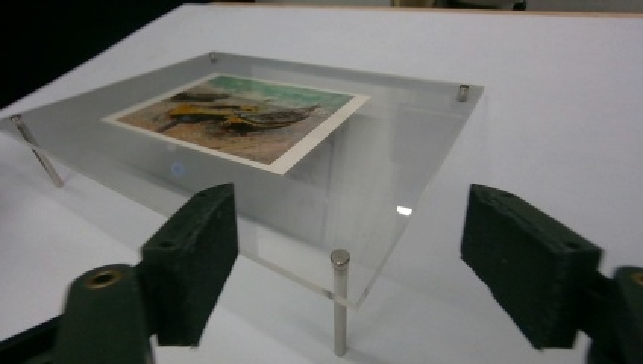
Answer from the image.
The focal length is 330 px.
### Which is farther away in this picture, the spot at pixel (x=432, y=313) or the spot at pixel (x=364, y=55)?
spot at pixel (x=364, y=55)

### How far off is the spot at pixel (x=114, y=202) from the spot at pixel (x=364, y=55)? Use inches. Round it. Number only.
11

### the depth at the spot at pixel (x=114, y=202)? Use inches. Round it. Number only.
11

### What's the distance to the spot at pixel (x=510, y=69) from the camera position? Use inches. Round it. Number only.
12

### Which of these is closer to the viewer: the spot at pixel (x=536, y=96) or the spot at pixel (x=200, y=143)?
spot at pixel (x=200, y=143)

